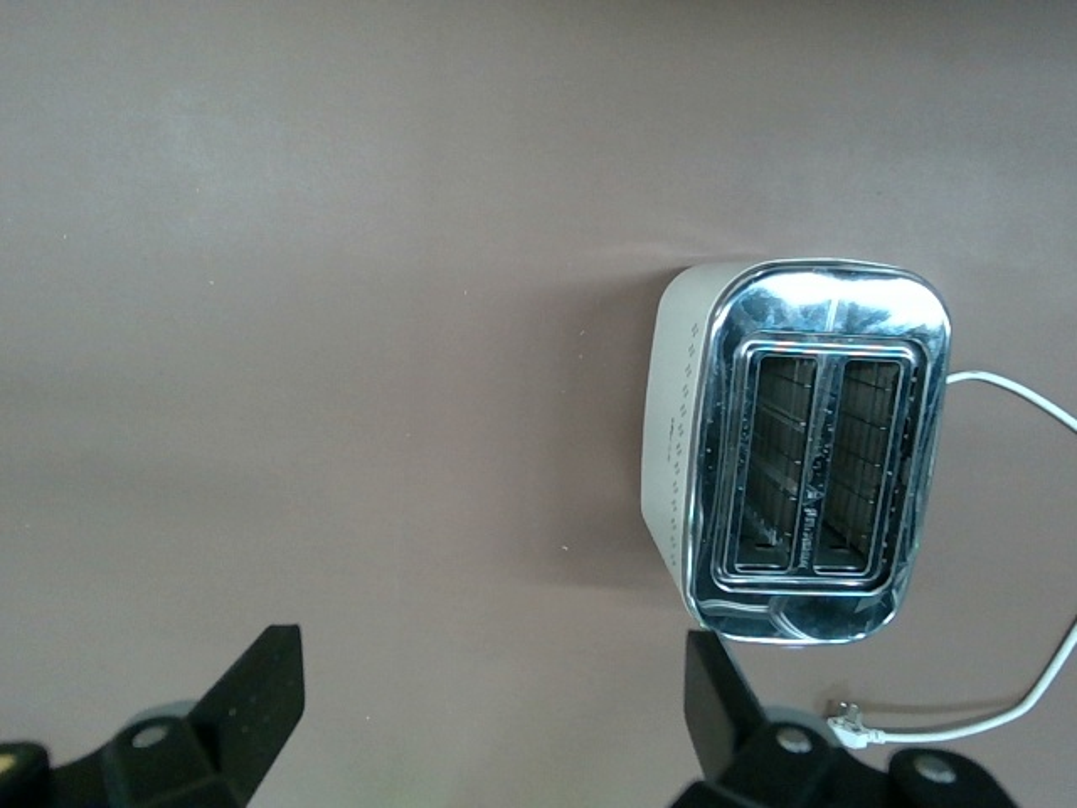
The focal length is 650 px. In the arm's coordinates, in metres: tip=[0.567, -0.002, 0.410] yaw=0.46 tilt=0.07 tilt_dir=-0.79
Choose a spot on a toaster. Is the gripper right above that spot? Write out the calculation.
Toaster: at (800, 448)
Going straight down, the gripper lands at: (515, 391)
Offset right in the picture ~ 0.182 m
Offset up in the picture ~ -0.014 m
Picture right, in the arm's axes = (cos(yaw), sin(yaw)) = (cos(0.46), sin(0.46)) = (0.896, 0.444)
Picture up, in the arm's axes = (-sin(yaw), cos(yaw)) = (-0.444, 0.896)
Move = offset right * picture right + offset up * picture up = 0.182 * (0.896, 0.444) + (-0.014) * (-0.444, 0.896) = (0.169, 0.068) m
Target = tip + move = (0.567, -0.002) + (0.169, 0.068) = (0.736, 0.066) m
Distance to move = sqrt(0.169**2 + 0.068**2) = 0.182 m
Lined up (within 0.02 m)? 0.182 >= 0.02, so no
